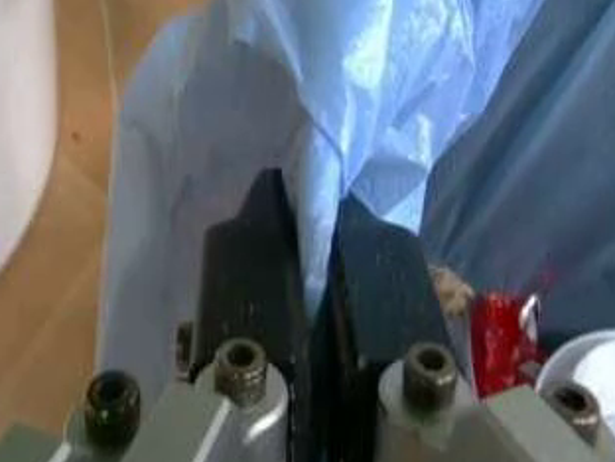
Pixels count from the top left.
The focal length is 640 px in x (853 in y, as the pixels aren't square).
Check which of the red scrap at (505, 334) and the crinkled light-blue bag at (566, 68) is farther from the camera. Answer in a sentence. Ranking the red scrap at (505, 334) and the crinkled light-blue bag at (566, 68) by depth, the farther comes out as the red scrap.
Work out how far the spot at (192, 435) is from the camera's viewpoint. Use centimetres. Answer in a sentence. Seen from the camera, the spot at (192, 435) lies at a depth of 7.5 cm.
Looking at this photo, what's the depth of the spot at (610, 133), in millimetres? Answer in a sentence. From the lens, the spot at (610, 133) is about 225 mm away.
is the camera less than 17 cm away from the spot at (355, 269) yes
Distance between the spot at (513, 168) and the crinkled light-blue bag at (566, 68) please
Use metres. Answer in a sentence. A string stretched from the spot at (513, 168) to the crinkled light-blue bag at (566, 68) would measure 0.039 m.
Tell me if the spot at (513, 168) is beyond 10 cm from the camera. yes
